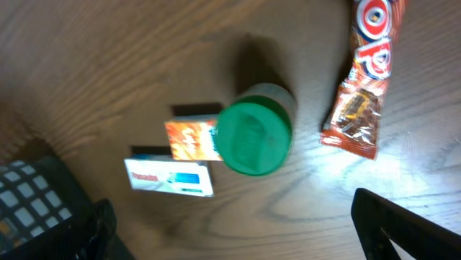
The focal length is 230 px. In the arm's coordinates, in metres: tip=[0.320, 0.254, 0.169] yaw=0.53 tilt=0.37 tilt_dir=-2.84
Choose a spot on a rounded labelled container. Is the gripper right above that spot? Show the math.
Rounded labelled container: pixel (256, 121)
Spot straight below the gripper: (273, 133)
Offset right in the image ≈ -0.013 m
Offset up in the image ≈ 0.009 m
Image right, in the arm's axes = (cos(yaw), sin(yaw)) = (cos(0.53), sin(0.53)) = (0.863, 0.506)
Image up, in the arm's axes = (-sin(yaw), cos(yaw)) = (-0.506, 0.863)
Move = offset right * image right + offset up * image up = -0.013 * (0.863, 0.506) + 0.009 * (-0.506, 0.863) = (-0.016, 0.001) m
Target = tip + move = (0.320, 0.254) + (-0.016, 0.001) = (0.304, 0.255) m
Distance to move = sqrt((-0.016)^2 + 0.001^2) = 0.016 m
Lined up (within 0.02 m)? 0.016 < 0.02, so yes
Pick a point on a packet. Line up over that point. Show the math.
Packet: pixel (351, 127)
Spot straight below the gripper: (273, 133)
Offset right in the image ≈ 0.062 m
Offset up in the image ≈ -0.007 m, ignoring height (the point only appears above the landing spot because of the viewpoint)
Image right, in the arm's axes = (cos(yaw), sin(yaw)) = (cos(0.53), sin(0.53)) = (0.863, 0.506)
Image up, in the arm's axes = (-sin(yaw), cos(yaw)) = (-0.506, 0.863)
Move = offset right * image right + offset up * image up = 0.062 * (0.863, 0.506) + (-0.007) * (-0.506, 0.863) = (0.057, 0.025) m
Target = tip + move = (0.320, 0.254) + (0.057, 0.025) = (0.377, 0.279) m
Distance to move = sqrt(0.057^2 + 0.025^2) = 0.062 m
Lined up to begin with (within 0.02 m)? 0.062 >= 0.02, so no
